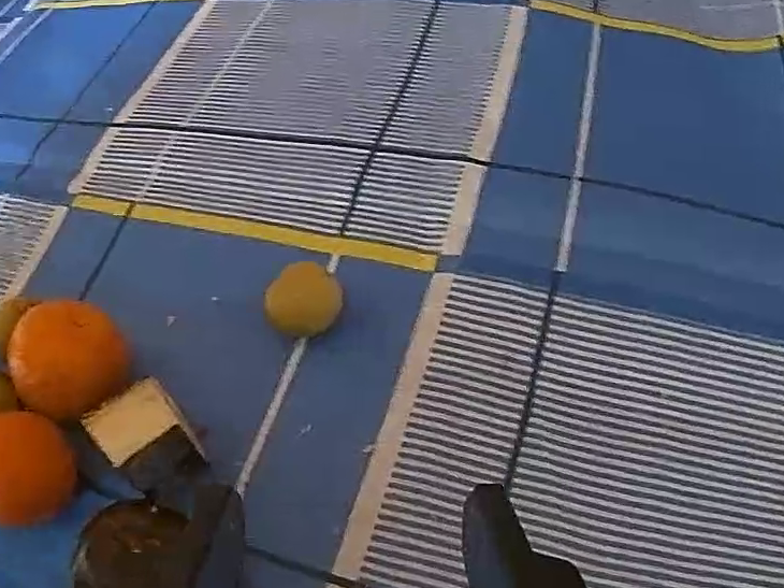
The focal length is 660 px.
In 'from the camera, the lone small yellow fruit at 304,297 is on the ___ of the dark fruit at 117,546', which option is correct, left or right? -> right
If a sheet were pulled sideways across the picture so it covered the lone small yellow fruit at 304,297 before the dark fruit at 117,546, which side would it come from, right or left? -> right
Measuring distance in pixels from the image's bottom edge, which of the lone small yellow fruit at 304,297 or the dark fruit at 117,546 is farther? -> the lone small yellow fruit
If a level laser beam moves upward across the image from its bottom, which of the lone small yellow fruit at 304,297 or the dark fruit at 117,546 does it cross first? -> the dark fruit
